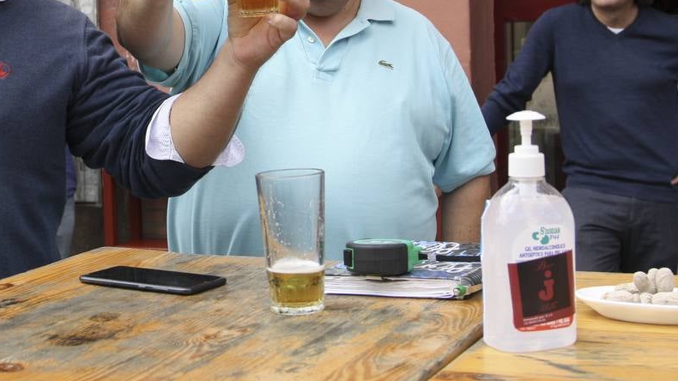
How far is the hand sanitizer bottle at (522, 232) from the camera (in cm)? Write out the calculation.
Opposite edges: (524, 111), (530, 353)
Physical span ~ 32.4 cm
Span in pixels = sqrt((530 - 524)**2 + (353 - 111)**2) = 242 px
Focal length ~ 1140 px
Depth = focal length * physical span / span in pixels = 1140 * 32.4 / 242 = 152.6 cm
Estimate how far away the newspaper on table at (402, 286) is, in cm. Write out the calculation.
Opposite edges: (324, 280), (482, 281)
Physical span ~ 26.3 cm
Span in pixels = sqrt((482 - 324)**2 + (281 - 280)**2) = 158 px
Depth = focal length * physical span / span in pixels = 1140 * 26.3 / 158 = 189.8 cm
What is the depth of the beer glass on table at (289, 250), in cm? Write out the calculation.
Opposite edges: (290, 169), (289, 314)
Physical span ~ 22.1 cm
Span in pixels = sqrt((290 - 289)**2 + (314 - 169)**2) = 145 px
Depth = focal length * physical span / span in pixels = 1140 * 22.1 / 145 = 173.8 cm
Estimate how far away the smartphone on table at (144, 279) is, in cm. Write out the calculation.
Opposite edges: (86, 274), (220, 286)
Physical span ~ 23.6 cm
Span in pixels = sqrt((220 - 86)**2 + (286 - 274)**2) = 135 px
Depth = focal length * physical span / span in pixels = 1140 * 23.6 / 135 = 199.3 cm
